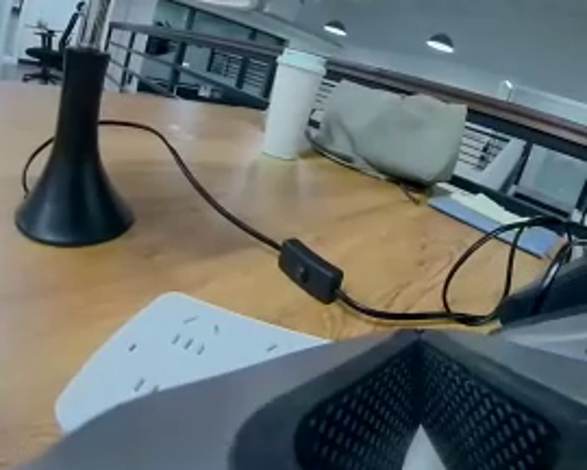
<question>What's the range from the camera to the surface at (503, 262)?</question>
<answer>36.8 cm.</answer>
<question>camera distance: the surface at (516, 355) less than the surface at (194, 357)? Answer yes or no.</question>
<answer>Yes.</answer>
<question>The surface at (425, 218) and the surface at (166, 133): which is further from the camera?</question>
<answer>The surface at (166, 133).</answer>
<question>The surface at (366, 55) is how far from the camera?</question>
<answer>561.1 cm.</answer>
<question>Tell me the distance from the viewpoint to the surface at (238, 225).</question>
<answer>30.9 cm.</answer>
